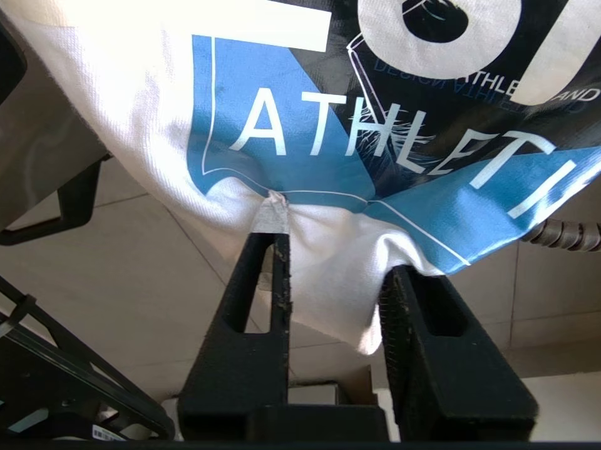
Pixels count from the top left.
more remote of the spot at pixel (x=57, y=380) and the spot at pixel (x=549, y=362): spot at pixel (x=549, y=362)
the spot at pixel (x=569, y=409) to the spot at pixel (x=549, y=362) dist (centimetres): 11
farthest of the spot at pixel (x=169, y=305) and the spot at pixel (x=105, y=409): spot at pixel (x=169, y=305)
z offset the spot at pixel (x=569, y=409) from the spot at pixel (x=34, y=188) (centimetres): 58
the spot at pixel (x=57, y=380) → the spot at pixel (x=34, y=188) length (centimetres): 16
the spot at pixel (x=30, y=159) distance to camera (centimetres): 32
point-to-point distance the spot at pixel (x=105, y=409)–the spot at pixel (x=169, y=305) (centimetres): 58
